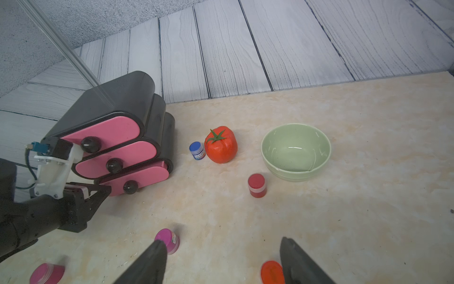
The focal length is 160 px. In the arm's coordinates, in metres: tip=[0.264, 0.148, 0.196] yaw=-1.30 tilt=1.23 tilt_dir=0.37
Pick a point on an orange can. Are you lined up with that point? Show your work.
Orange can: at (271, 271)
Spot straight below the gripper: (259, 282)
Offset right in the picture ≈ 0.019 m
Offset up in the picture ≈ 0.006 m
Picture right, in the arm's axes = (cos(yaw), sin(yaw)) = (cos(-1.30), sin(-1.30)) = (0.267, -0.964)
Picture up, in the arm's axes = (-sin(yaw), cos(yaw)) = (0.964, 0.267)
Move = offset right × picture right + offset up × picture up = 0.019 × (0.267, -0.964) + 0.006 × (0.964, 0.267) = (0.011, -0.017) m
New position = tip + move = (0.264, 0.148) + (0.011, -0.017) = (0.275, 0.131) m
Distance to move = √(0.011² + (-0.017)²) = 0.02025 m
Lined up (within 0.02 m)? 0.02025 ≥ 0.02, so no
